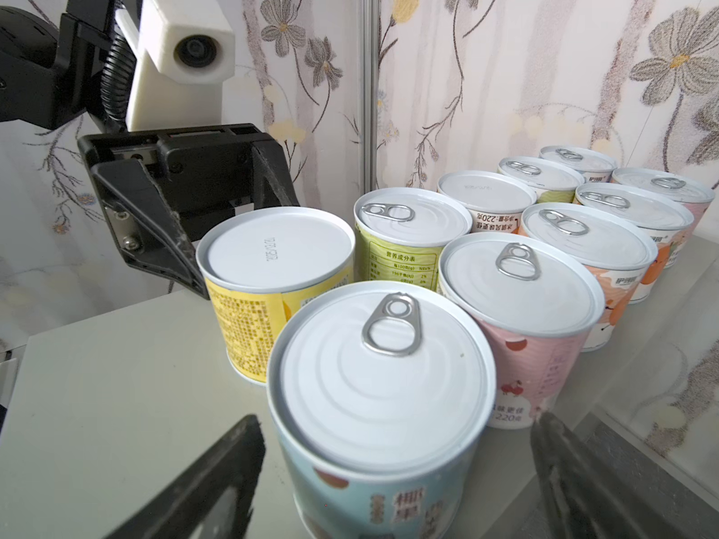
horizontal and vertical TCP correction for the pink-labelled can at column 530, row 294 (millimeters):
right by 62, up by 11
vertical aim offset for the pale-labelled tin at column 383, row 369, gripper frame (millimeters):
up by 11
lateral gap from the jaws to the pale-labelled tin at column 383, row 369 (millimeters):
left by 3
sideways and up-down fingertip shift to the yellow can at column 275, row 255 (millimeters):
left by 56, up by 24
